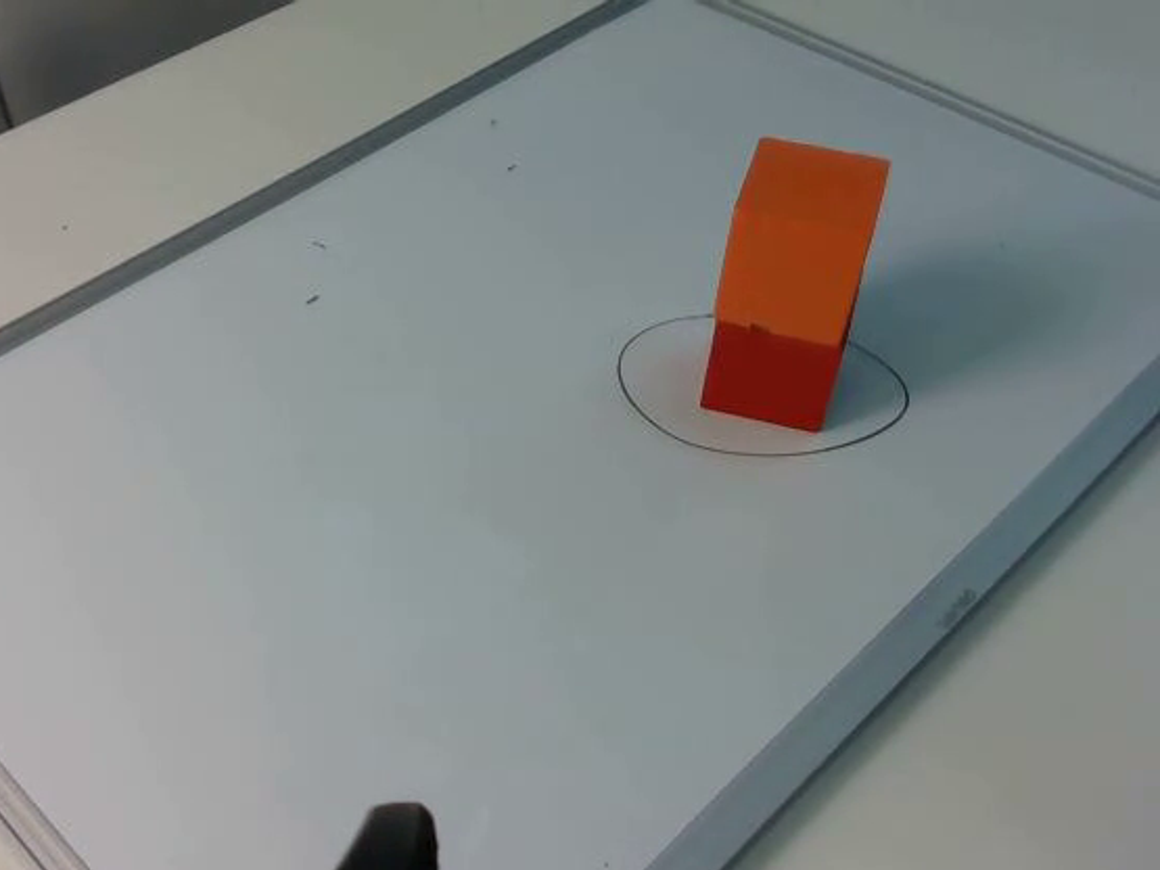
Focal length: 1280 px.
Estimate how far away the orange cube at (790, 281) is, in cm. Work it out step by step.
True size ≈ 10.8 cm
Opposite edges: (760, 418), (821, 147)
Apparent size = √((821 − 760)² + (418 − 147)²) = 278 px
Distance = focal length × true size / apparent size = 1280 × 10.8 / 278 = 49.7 cm
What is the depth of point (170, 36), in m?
0.82
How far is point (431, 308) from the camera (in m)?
0.59
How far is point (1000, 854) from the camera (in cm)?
41.1
